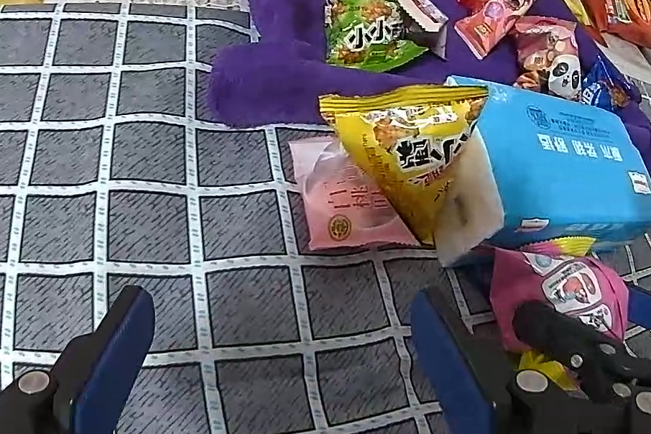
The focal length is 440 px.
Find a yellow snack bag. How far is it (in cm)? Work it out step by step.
Location: (404, 138)
Edges: (324, 118), (449, 164)
Size in the image = √((449 − 324)² + (164 − 118)²) = 133 px
True size ≈ 5.8 cm
Depth = focal length × true size ÷ size in the image = 440 × 5.8 ÷ 133 = 19.2 cm
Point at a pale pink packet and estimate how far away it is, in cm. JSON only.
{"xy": [348, 210], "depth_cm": 19.4}
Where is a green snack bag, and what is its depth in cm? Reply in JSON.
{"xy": [364, 21], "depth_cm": 25.1}
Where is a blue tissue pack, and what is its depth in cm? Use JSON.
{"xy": [548, 167], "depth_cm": 18.6}
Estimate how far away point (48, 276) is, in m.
0.166
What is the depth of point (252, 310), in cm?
17.8
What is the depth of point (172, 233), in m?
0.190
